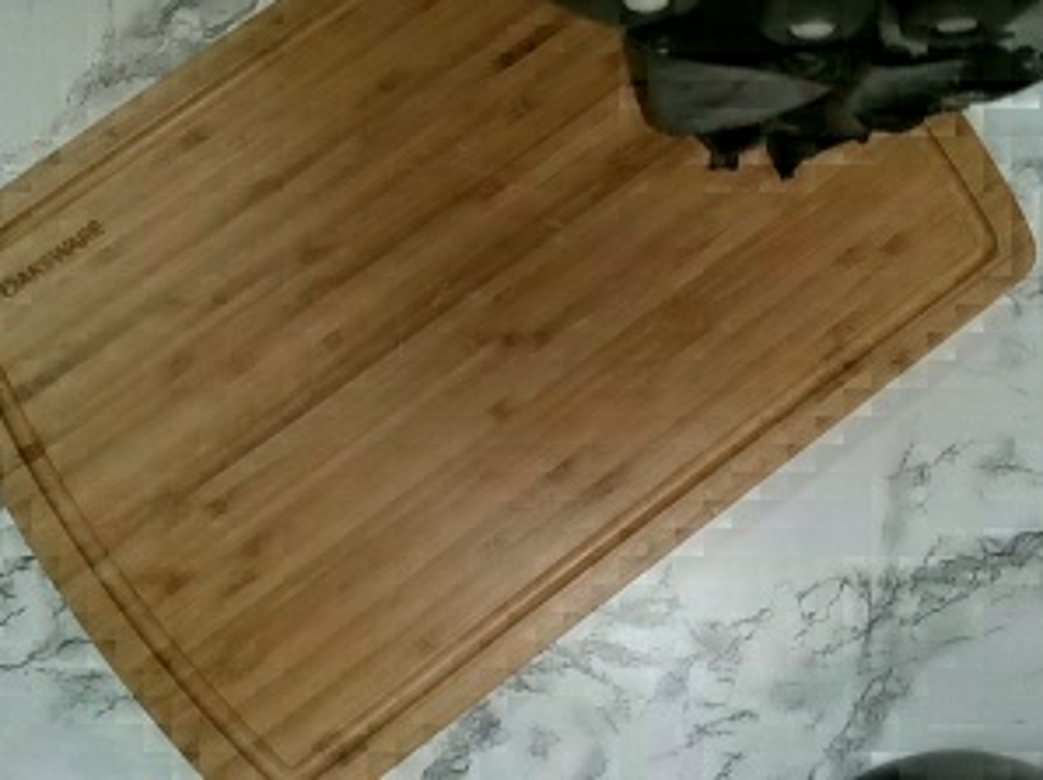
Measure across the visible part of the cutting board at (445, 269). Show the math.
Actual size ≈ 29.2 cm
Opposite edges: (257, 18), (656, 550)
Size in pixels = √((656 − 257)² + (550 − 18)²) = 665 px
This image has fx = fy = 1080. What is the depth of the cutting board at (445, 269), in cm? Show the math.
Depth = focal length × actual size / size in pixels = 1080 × 29.2 / 665 = 47.4 cm
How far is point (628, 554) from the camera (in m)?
0.45
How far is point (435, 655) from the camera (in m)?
0.44
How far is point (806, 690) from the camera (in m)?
0.45
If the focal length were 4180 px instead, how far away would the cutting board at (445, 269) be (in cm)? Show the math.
Depth = focal length × actual size / size in pixels = 4180 × 29.2 / 665 = 183.5 cm
